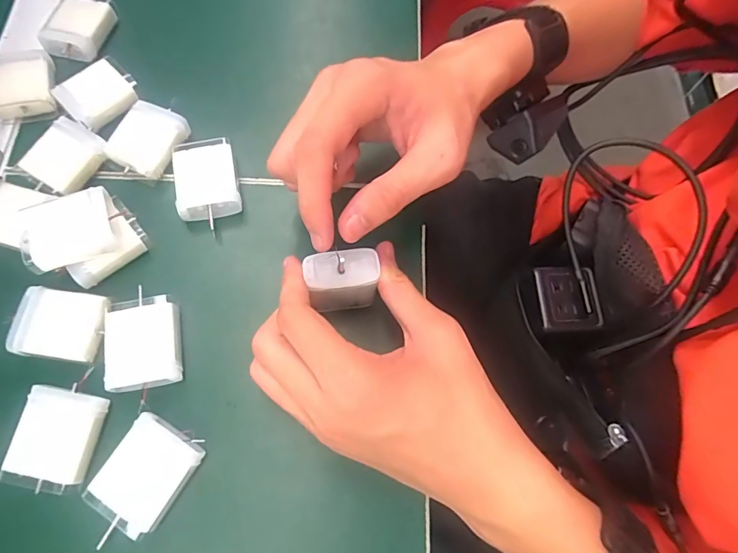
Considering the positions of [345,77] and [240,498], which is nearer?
[345,77]

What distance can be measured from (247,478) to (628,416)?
0.28 metres

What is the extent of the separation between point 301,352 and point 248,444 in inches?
3.31

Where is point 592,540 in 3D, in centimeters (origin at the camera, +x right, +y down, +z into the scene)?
(9.9, 12.0, 21.1)

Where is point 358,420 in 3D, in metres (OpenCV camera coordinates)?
(-0.006, 0.063, 0.194)

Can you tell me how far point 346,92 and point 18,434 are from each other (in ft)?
0.82

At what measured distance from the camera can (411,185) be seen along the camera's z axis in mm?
222

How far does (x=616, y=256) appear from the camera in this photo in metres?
0.35

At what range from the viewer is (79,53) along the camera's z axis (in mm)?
325

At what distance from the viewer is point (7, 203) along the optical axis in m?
0.27

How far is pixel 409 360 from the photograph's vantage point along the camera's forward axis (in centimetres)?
21.7

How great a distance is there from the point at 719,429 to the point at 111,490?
337mm

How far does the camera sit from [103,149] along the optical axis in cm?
29.0

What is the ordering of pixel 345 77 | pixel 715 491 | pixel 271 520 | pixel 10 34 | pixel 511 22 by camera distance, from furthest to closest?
pixel 10 34, pixel 511 22, pixel 715 491, pixel 271 520, pixel 345 77

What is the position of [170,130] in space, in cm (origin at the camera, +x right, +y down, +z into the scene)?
(-13.8, -10.0, 29.3)

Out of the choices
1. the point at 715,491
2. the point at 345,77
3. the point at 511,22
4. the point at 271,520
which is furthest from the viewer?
the point at 511,22

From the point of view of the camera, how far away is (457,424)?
202mm

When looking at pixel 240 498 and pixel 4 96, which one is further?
pixel 4 96

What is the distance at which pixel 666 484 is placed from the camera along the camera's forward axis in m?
0.34

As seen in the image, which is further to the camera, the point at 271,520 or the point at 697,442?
the point at 697,442

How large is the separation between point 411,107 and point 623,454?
295 millimetres

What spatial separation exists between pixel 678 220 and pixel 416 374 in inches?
10.89

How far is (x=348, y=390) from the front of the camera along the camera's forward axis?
19.3 centimetres
